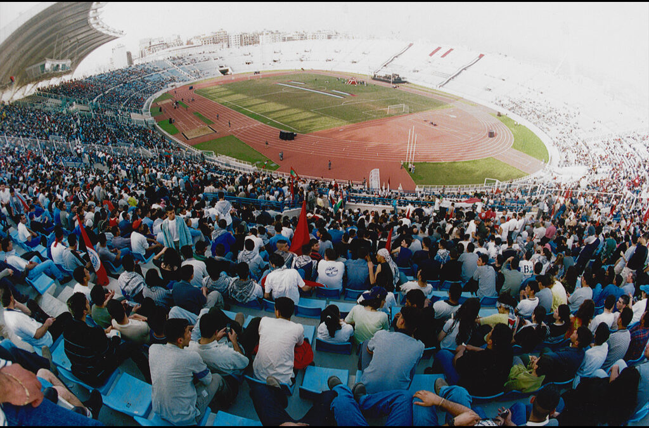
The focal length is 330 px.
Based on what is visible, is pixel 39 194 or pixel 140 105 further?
pixel 140 105

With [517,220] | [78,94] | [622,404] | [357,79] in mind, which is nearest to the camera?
[622,404]

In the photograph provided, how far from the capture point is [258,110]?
44281mm

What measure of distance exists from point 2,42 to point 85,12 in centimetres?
973

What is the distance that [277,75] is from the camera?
6619 centimetres

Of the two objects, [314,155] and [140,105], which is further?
[140,105]

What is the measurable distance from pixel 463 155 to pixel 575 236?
75.3 ft

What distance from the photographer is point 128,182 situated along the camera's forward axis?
53.8ft

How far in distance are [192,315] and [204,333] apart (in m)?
0.95

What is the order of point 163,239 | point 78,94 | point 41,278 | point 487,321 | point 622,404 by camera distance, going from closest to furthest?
point 622,404 → point 487,321 → point 41,278 → point 163,239 → point 78,94

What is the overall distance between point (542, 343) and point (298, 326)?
11.4ft

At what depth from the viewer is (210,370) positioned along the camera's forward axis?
3.60 metres

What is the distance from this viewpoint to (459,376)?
367 centimetres

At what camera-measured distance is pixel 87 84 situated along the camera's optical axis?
160 feet

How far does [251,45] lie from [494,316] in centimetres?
8722

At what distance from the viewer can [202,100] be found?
49.0 metres

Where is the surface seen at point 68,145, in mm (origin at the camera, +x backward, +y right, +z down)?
(-23406, -18003, -4819)

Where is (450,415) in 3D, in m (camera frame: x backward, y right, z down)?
(-3.12, 1.18, 1.89)

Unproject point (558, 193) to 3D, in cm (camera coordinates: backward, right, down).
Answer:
(-2155, 1514, -136)

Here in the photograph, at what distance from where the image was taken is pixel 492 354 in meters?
3.51

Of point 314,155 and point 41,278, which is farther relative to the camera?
point 314,155

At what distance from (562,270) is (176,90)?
2350 inches

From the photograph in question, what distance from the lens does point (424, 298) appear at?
4410mm
